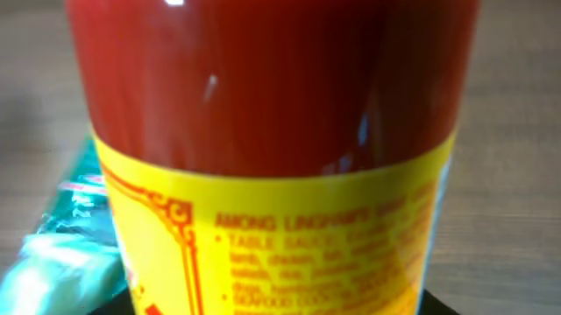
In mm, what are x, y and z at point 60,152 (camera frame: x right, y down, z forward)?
(-239, -4, 309)

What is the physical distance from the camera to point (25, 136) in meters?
0.33

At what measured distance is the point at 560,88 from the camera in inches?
9.90

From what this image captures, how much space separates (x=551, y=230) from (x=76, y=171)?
39.0cm

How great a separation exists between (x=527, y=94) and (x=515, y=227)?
5.17 inches

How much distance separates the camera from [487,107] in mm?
254

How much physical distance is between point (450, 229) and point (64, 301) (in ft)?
0.90

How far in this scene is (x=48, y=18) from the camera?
46.2cm

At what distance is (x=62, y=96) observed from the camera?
35.7 centimetres

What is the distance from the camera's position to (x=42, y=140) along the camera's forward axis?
0.32m

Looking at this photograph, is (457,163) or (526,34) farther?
(526,34)

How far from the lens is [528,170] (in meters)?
0.22

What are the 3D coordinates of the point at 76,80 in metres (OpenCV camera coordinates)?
(-0.264, -0.101, 0.370)

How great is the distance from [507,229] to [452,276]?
0.178 ft

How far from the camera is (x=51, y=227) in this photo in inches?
9.43

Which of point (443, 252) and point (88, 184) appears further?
point (88, 184)

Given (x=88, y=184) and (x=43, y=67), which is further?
(x=43, y=67)
